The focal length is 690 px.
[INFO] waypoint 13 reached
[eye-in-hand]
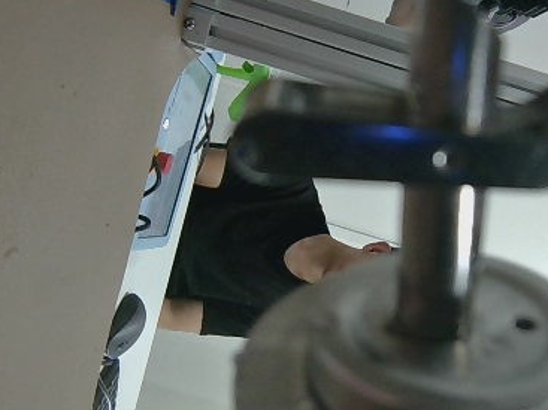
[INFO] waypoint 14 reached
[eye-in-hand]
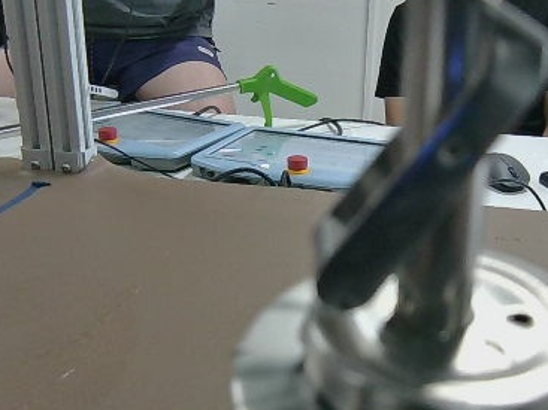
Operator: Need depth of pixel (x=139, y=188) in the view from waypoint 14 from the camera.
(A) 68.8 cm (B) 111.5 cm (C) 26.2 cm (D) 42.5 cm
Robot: A
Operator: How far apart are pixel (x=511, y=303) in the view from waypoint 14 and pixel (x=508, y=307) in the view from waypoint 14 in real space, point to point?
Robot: 0.2 cm.
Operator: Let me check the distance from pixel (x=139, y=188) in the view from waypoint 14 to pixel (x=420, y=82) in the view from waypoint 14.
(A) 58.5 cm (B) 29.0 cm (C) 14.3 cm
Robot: A
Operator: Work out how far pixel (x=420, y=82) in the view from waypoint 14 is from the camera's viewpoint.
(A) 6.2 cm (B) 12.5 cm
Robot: B
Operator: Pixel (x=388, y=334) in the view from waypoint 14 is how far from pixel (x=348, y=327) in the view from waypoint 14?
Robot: 0.9 cm.
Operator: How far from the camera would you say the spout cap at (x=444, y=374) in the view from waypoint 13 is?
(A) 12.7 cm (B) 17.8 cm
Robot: A
